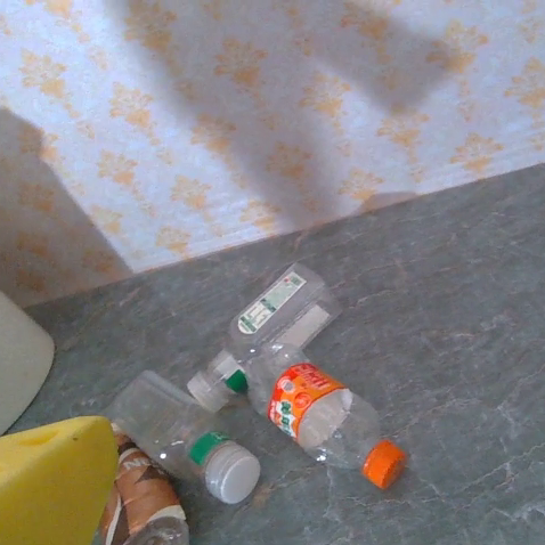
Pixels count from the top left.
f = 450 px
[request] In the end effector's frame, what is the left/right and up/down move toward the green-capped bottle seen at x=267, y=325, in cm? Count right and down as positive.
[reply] [-6.5, 15.6]
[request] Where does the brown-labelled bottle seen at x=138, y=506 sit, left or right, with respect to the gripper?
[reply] left
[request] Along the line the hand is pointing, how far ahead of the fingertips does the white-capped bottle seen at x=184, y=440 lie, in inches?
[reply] 7.9
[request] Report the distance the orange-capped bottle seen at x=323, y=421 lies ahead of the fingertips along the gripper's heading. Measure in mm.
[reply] 184
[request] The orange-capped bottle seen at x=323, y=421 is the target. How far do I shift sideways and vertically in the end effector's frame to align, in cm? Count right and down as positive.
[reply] [-1.0, 17.7]
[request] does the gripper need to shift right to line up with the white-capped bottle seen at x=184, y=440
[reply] nope
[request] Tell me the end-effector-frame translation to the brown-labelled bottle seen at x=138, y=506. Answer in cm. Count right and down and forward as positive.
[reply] [-14.9, 23.2, 15.1]
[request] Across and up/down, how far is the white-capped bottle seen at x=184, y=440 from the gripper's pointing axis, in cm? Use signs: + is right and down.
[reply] [-12.7, 21.7]
